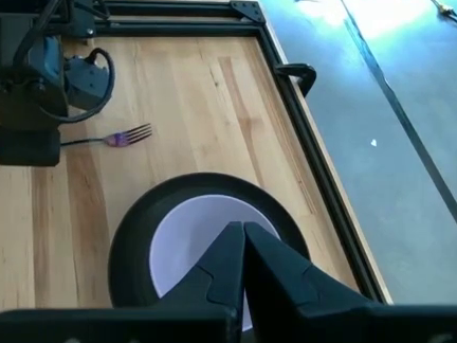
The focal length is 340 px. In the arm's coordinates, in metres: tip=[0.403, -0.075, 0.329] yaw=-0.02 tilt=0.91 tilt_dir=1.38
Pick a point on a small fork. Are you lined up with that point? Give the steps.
Small fork: pixel (117, 139)
Where the gripper would land if lowered vertically: (161, 341)
Offset right in the image: about -0.084 m
Offset up in the image: about 0.267 m
Image right, in the arm's axes = (cos(yaw), sin(yaw)) = (cos(-0.02), sin(-0.02)) = (1.000, -0.020)
Image up, in the arm's axes = (-sin(yaw), cos(yaw)) = (0.020, 1.000)
Move = offset right * image right + offset up * image up = -0.084 * (1.000, -0.020) + 0.267 * (0.020, 1.000) = (-0.079, 0.269) m
New position = tip + move = (0.403, -0.075) + (-0.079, 0.269) = (0.324, 0.194) m
Length of the move = sqrt((-0.079)^2 + 0.269^2) = 0.280 m
Lined up (within 0.02 m)? 0.280 >= 0.02, so no
